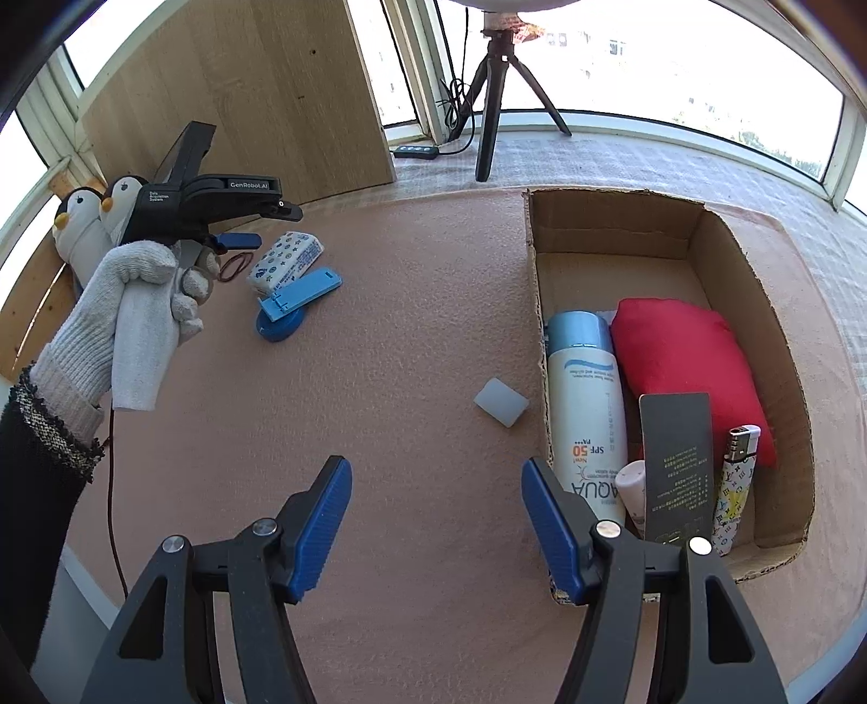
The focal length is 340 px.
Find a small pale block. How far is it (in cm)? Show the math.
Position in the image: (501, 402)
Opposite edges: (482, 389), (520, 415)
Apparent size = sqrt((520 - 482)^2 + (415 - 389)^2) = 46 px
Real size ≈ 3.0 cm
Distance from the camera = focal length * real size / apparent size = 340 * 3.0 / 46 = 22.2 cm
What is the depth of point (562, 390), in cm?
17.6
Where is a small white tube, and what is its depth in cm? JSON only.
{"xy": [634, 482], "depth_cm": 13.1}
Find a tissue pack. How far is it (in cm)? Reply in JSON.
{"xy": [285, 260], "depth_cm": 29.7}
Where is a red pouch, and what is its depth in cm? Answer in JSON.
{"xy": [687, 363], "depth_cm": 14.7}
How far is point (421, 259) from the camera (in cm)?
29.2
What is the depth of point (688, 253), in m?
0.222
